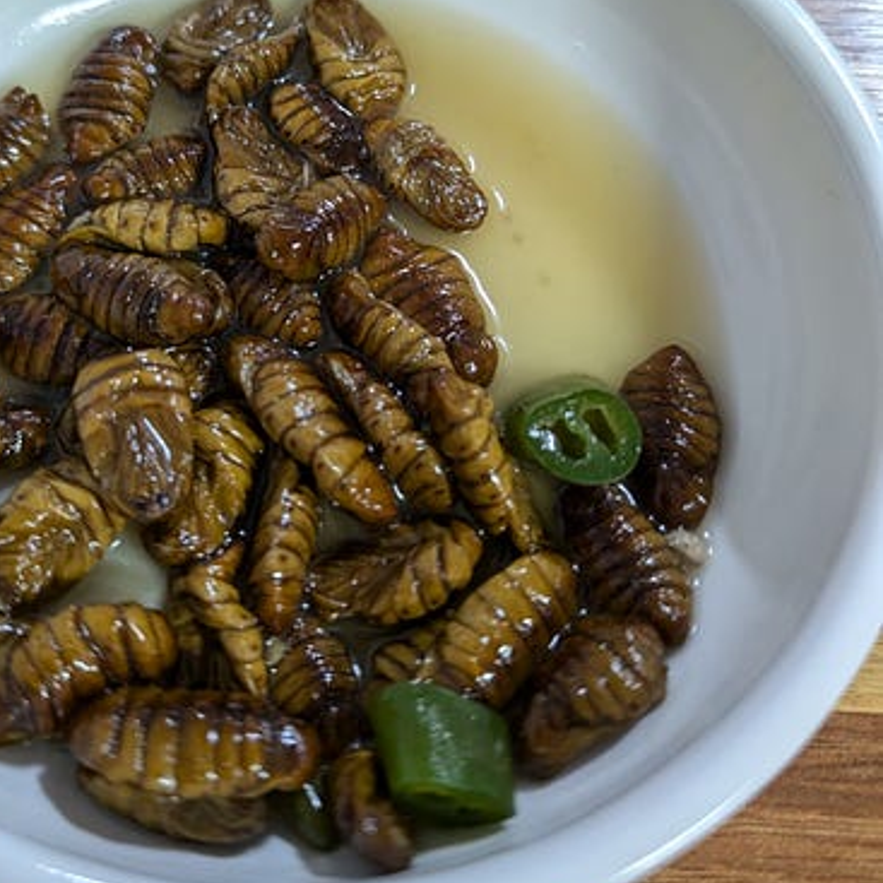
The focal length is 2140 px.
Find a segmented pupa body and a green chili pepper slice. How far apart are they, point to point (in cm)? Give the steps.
Segmented pupa body: pixel (193, 742), depth ≈ 23.1 cm
Green chili pepper slice: pixel (443, 754), depth ≈ 23.2 cm
Offset in the image plane ≈ 2.7 cm
Depth offset = 23.2 - 23.1 = 0.1 cm
Distance = √(offset in the image plane² + depth offset²) = √(2.7² + 0.1²) = 2.7 cm
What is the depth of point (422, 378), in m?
0.267
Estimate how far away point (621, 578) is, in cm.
25.5
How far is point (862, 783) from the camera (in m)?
0.255
